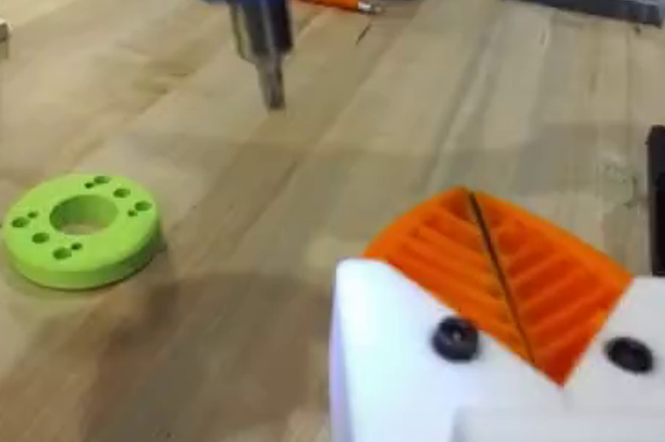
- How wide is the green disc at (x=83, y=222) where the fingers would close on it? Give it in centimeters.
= 8.5
